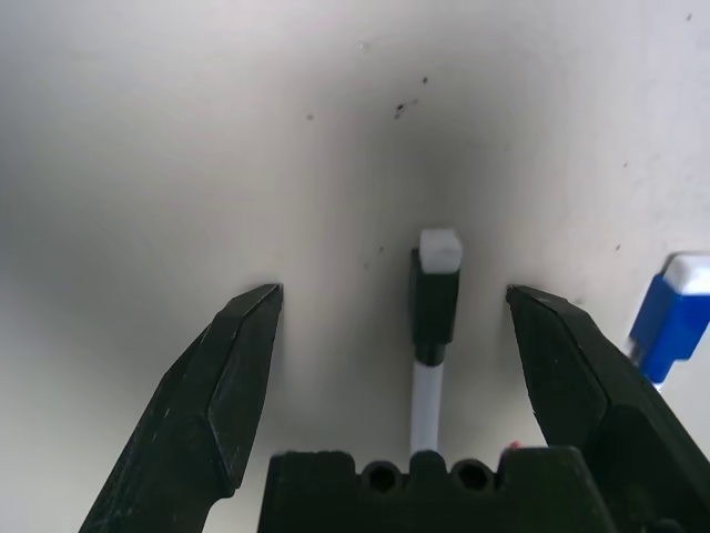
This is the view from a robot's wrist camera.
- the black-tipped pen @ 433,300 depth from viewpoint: 0.105 metres
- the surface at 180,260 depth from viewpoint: 0.111 metres
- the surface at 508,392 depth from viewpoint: 0.133 metres
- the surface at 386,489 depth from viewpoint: 0.063 metres
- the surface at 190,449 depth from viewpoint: 0.073 metres
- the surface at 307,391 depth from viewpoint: 0.133 metres
